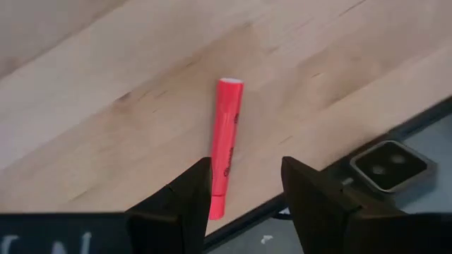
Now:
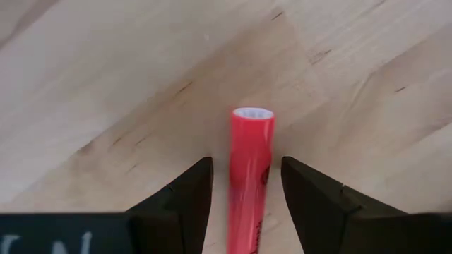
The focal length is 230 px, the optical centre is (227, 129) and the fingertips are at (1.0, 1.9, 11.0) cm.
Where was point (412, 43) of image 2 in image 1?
[320, 49]
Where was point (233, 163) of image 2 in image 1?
[218, 107]
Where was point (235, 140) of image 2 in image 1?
[220, 94]
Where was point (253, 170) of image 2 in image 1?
[229, 114]
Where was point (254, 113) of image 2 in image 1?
[232, 80]
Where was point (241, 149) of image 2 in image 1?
[223, 100]
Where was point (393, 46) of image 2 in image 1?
[310, 49]
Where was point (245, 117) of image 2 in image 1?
[226, 81]
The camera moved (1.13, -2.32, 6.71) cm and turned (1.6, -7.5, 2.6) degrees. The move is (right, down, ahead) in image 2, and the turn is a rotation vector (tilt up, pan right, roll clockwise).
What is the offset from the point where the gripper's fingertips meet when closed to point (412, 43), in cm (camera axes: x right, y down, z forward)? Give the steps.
Same point in image 1: (320, 49)
Lens distortion: small
Corrected for the turn = (320, 49) rotated by (-1.6, 7.5, -2.6) degrees = (352, 46)
Parallax in x = 352 - 412 = -60 px
Pixels from centre = 352 - 227 = 125 px
Depth = (focal length · move right - pixels from centre · move ahead) / parallax = (230 · 1.13 - 125 · 6.71) / (-60) = (259.9 - 838.75) / (-60) = -578.85 / (-60) = 9.6 cm
Right of the camera ≈ 7.9 cm
Down from the camera ≈ -3.7 cm
Offset = (right, down, depth) - fingertips = (7.9, -3.7, 9.6) - (1.0, 1.9, 11.0) = (6.9, -5.6, -1.4) cm
Between the fingers? no
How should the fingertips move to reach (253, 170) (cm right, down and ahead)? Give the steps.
Same point in image 1: (229, 114)
Lens distortion: small
Corrected for the turn = (229, 114) rotated by (-1.6, 7.5, -2.6) degrees = (259, 120)
Parallax in y = 120 - 170 = -50 px
Pixels from centre = 120 - 129 = -9 px
Depth = (focal length · move down - pixels from centre · move ahead) / parallax = (230 · (-2.32) - (-9) · 6.71) / (-50) = (-533.6 - (-60.39)) / (-50) = -473.21 / (-50) = 9.5 cm
Right of the camera = (x - centre x) · depth / focal length = (253 - 227) · 9.5 / 230 = 1.1 cm
Down from the camera = (y - centre y) · depth / focal length = (170 - 129) · 9.5 / 230 = 1.7 cm
Offset = (right, down, depth) - fingertips = (1.1, 1.7, 9.5) - (1.0, 1.9, 11.0) = (0.1, -0.2, -1.5) cm
Between the fingers? yes
